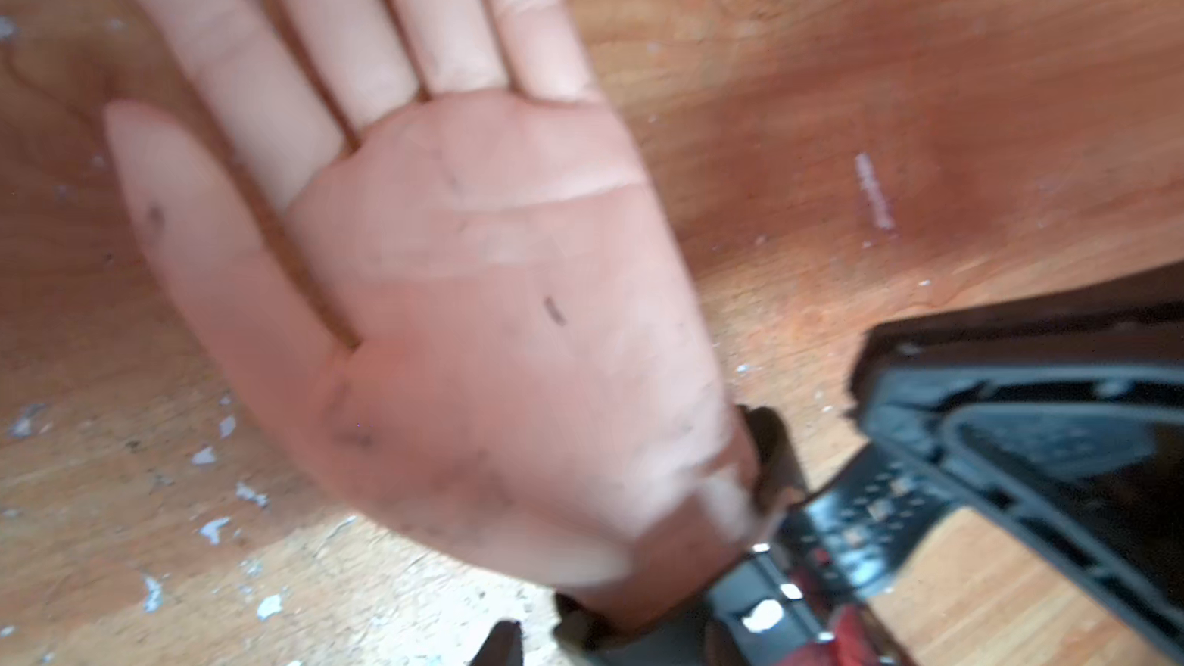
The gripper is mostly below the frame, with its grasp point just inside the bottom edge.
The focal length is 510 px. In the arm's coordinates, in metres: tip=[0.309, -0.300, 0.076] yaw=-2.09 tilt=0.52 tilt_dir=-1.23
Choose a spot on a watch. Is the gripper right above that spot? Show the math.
Watch: pixel (637, 665)
Going straight down, the gripper lands at: (584, 605)
Offset right in the image: about 0.009 m
Offset up in the image: about -0.010 m
Image right, in the arm's axes = (cos(yaw), sin(yaw)) = (cos(-2.09), sin(-2.09)) = (-0.496, -0.868)
Image up, in the arm's axes = (-sin(yaw), cos(yaw)) = (0.868, -0.496)
Move = offset right * image right + offset up * image up = 0.009 * (-0.496, -0.868) + (-0.010) * (0.868, -0.496) = (-0.013, -0.003) m
New position = tip + move = (0.309, -0.300) + (-0.013, -0.003) = (0.296, -0.303) m
Length of the move = sqrt((-0.013)^2 + (-0.003)^2) = 0.013 m
Lined up (within 0.02 m)? 0.013 < 0.02, so yes
